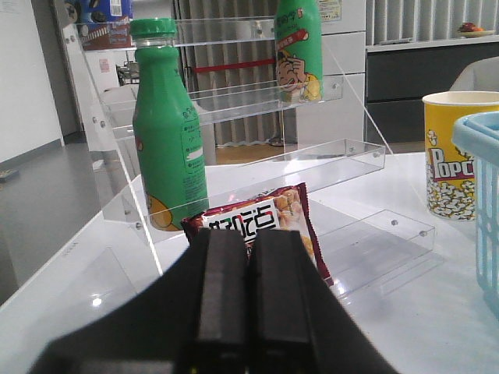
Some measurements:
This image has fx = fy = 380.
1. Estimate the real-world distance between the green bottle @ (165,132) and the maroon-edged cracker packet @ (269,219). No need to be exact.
5 inches
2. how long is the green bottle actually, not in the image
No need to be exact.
8 inches
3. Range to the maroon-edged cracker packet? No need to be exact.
15 inches
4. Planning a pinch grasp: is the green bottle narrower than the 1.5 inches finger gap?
no
